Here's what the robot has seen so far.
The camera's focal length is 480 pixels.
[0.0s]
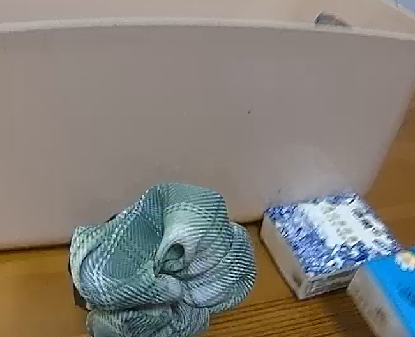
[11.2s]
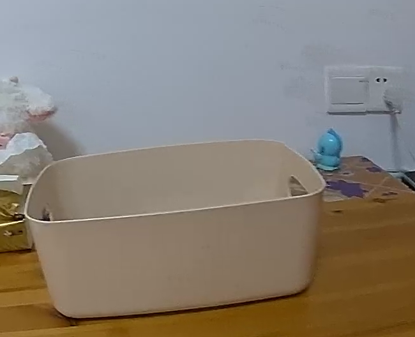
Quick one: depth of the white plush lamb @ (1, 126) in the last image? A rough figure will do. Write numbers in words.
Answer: Sixty-seven centimetres.
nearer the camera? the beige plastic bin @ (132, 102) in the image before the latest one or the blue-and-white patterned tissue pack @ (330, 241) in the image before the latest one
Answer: The beige plastic bin.
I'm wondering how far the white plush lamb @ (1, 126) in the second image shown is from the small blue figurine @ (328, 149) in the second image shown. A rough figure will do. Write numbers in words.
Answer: Fifty-five centimetres.
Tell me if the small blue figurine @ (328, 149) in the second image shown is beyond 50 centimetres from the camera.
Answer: Yes.
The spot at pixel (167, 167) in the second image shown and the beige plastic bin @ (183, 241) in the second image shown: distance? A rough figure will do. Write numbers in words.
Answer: Twenty centimetres.
